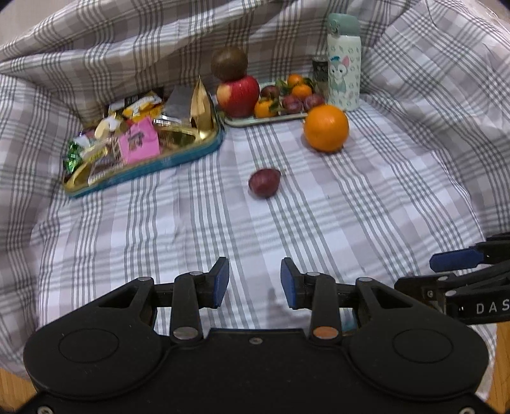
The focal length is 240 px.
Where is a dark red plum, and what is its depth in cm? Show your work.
Location: (265, 182)
Edges: (248, 183), (280, 183)
Size in pixels = 280 - 248 = 32 px
Real size ≈ 3.9 cm
Distance = focal length · real size / size in pixels = 240 · 3.9 / 32 = 29.2 cm
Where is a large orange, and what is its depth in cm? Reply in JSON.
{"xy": [325, 128], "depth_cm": 30.7}
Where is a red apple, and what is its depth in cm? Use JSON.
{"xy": [238, 95], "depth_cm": 35.7}
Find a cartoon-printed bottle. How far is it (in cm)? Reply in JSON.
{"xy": [344, 64], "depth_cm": 34.5}
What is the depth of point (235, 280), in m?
0.245
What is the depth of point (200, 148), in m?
0.339
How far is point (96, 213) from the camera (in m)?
0.310
